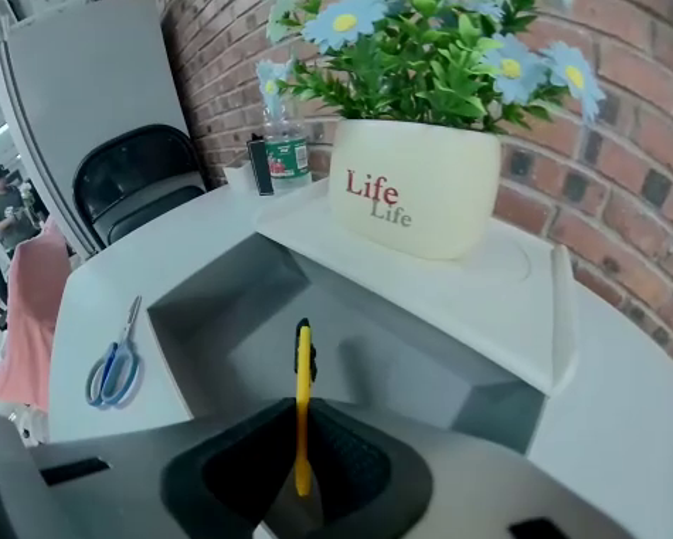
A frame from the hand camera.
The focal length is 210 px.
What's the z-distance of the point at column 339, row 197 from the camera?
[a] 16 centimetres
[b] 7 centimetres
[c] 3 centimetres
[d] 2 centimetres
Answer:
a
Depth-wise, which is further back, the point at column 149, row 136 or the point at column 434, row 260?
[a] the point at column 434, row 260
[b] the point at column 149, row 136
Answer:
b
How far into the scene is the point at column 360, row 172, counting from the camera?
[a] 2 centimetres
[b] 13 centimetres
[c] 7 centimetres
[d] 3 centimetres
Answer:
b
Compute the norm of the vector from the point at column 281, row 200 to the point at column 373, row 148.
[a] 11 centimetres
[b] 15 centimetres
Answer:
a
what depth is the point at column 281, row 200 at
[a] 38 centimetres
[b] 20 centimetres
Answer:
b
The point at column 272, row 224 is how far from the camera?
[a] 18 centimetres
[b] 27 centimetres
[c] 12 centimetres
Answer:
a
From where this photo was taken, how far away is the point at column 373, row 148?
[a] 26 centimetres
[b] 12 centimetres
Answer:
b
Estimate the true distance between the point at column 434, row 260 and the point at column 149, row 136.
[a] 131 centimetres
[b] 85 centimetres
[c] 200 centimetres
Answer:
b
